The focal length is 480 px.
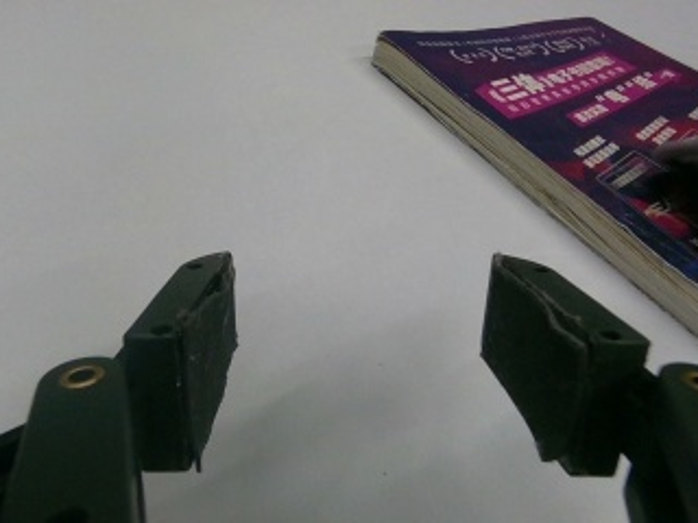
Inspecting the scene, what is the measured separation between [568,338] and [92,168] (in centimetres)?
16.1

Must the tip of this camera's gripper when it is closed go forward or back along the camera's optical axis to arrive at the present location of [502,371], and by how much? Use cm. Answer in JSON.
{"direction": "back", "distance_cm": 2.0}

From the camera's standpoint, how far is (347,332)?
0.450 feet

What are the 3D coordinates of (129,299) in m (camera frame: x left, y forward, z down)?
(0.063, 0.131, 0.011)

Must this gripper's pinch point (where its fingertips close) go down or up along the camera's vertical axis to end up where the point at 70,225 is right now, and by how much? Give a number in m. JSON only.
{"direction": "up", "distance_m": 0.019}

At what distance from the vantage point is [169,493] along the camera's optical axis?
0.100 meters

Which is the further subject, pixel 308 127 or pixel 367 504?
pixel 308 127

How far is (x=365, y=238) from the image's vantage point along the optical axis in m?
0.164

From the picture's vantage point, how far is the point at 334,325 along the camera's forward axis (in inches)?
5.42

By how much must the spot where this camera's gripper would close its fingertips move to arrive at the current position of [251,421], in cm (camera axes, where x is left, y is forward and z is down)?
(2.5, 0.1, 3.2)

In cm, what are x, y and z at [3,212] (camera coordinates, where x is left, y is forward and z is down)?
(11.2, 14.4, -1.6)

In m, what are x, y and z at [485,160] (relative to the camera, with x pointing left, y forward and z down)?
(-0.058, 0.209, -0.044)

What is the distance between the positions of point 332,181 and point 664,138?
164 millimetres

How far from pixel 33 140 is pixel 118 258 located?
72 mm

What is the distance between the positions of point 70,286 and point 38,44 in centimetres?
15.6

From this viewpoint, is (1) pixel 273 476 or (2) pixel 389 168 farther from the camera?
(2) pixel 389 168

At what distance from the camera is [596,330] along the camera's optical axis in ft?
0.241

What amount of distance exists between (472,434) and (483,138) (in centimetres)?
13.3

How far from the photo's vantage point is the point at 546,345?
0.264 feet

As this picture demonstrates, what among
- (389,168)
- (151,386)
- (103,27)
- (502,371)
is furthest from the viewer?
(103,27)

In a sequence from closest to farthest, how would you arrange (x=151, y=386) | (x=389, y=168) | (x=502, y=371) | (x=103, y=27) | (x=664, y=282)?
1. (x=151, y=386)
2. (x=502, y=371)
3. (x=664, y=282)
4. (x=389, y=168)
5. (x=103, y=27)

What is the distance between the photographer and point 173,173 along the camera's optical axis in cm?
17.0

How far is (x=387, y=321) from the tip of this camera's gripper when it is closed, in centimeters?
3.2

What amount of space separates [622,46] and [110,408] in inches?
13.93

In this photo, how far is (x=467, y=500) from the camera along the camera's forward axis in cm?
11.2

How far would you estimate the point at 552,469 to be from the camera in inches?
4.75

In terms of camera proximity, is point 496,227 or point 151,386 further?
point 496,227
